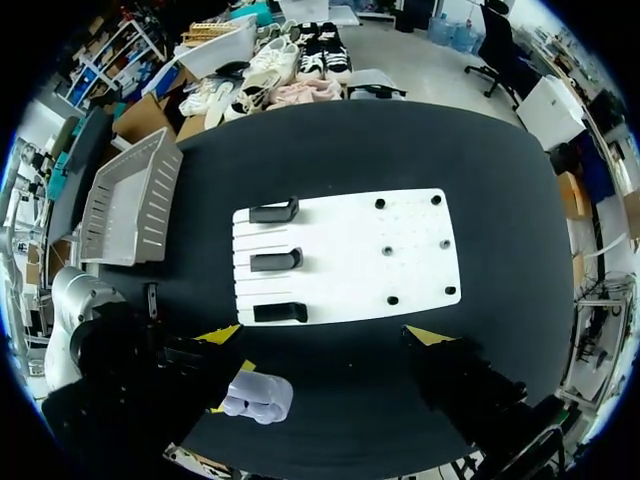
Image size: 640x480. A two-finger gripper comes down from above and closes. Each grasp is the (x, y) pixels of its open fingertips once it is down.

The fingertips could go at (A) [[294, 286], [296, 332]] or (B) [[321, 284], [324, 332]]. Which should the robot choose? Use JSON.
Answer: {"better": "A", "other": "slips"}

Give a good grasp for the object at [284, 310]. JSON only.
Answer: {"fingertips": [[282, 293], [286, 327]]}

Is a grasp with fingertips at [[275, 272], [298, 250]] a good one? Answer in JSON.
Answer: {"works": false, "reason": "too_narrow"}

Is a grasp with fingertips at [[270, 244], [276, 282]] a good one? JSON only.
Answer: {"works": true}

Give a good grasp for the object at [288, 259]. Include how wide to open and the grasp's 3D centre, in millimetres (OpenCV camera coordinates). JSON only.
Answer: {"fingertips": [[279, 246], [281, 279]], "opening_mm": 41, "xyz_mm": [-54, 15, 256]}

